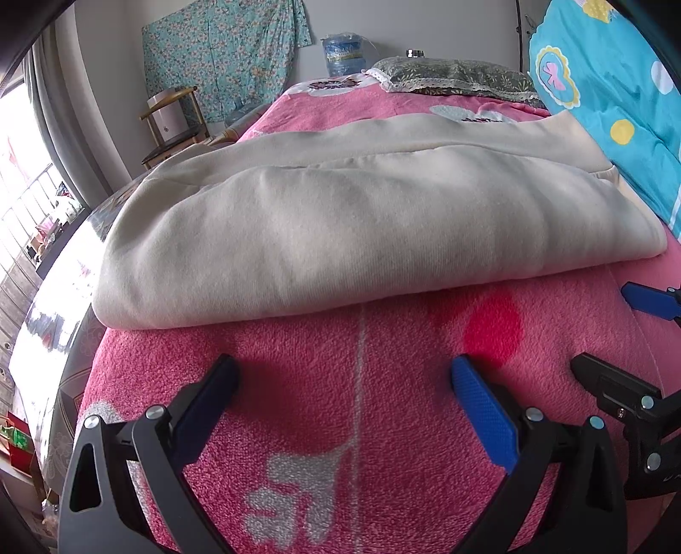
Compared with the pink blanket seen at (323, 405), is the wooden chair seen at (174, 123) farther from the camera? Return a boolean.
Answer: True
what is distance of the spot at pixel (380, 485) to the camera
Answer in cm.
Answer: 7.5 centimetres
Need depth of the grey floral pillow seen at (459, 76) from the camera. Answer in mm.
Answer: 398 millimetres
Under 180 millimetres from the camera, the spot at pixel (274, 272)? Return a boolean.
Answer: True
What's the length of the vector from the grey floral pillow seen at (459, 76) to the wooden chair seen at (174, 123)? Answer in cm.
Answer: 190.7 centimetres
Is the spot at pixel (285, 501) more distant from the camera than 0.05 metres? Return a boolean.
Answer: True
